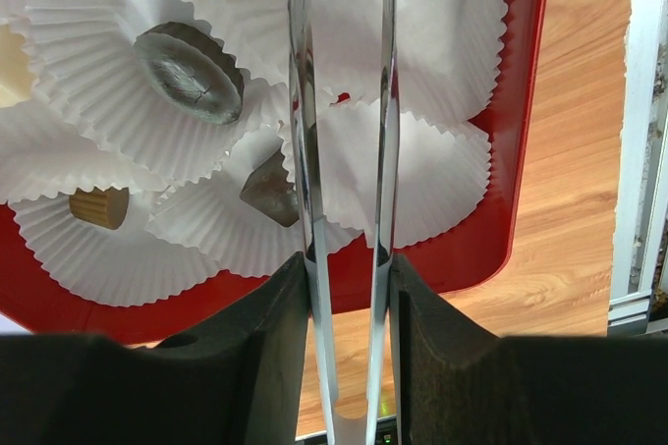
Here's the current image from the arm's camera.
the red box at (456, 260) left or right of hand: right
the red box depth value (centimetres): 17.3
